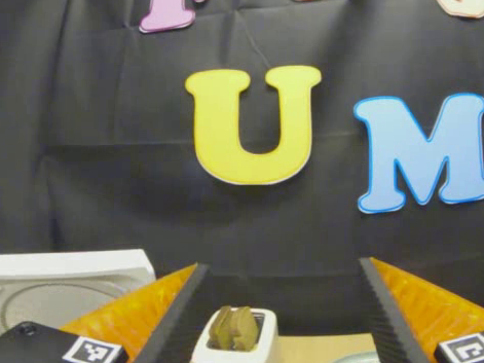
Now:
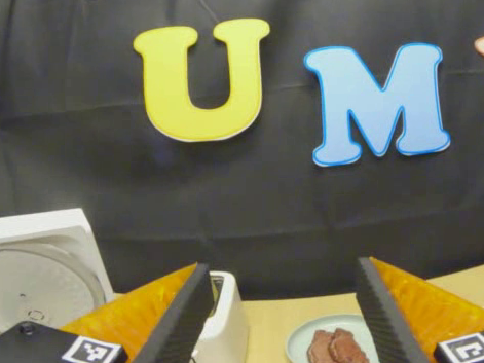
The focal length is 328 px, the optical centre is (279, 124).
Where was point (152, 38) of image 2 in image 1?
[205, 80]
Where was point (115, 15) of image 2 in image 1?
[167, 52]
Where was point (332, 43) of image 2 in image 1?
[381, 93]
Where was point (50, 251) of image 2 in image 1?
[109, 288]
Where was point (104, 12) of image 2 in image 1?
[155, 48]
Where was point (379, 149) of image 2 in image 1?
[423, 198]
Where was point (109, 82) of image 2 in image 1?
[159, 120]
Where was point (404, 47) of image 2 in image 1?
[450, 98]
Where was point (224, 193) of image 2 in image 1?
[269, 235]
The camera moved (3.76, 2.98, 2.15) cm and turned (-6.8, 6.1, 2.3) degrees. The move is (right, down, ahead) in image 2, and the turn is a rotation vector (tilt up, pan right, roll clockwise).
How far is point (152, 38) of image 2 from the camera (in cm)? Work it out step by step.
Same point in image 1: (205, 80)
Lens distortion: too large to triangulate
Depth by eye ≈ 81.1 cm
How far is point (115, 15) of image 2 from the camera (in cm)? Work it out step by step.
Same point in image 1: (167, 52)
Lens distortion: too large to triangulate
Depth by eye ≈ 81.8 cm
